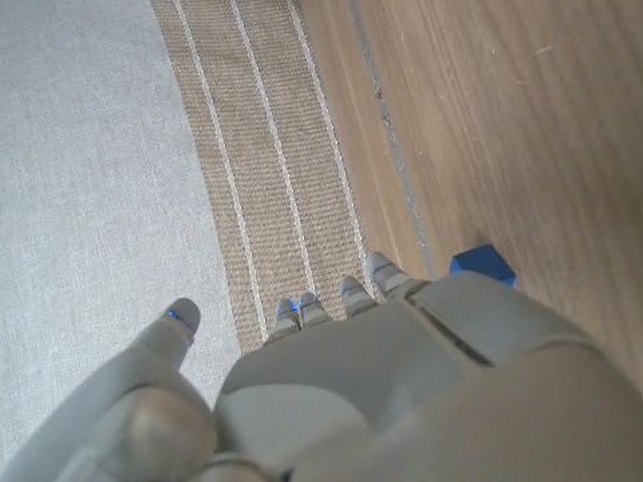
Give the 3D distance separating the surface at [245, 26] and the small blue block at [482, 263]. (in centimetres) 63.4 centimeters
Tell me if the surface at [31, 145] is farther away than the small blue block at [482, 263]. True or false? true
Seen from the camera, which is farther off, the surface at [548, 209] or the surface at [520, 268]? the surface at [520, 268]
Guess how far the surface at [64, 91] is from the lens. (in centimetres) 59.2 centimeters
Judge whether the surface at [245, 26] lies more than 32 centimeters away from the camera. True or false? true
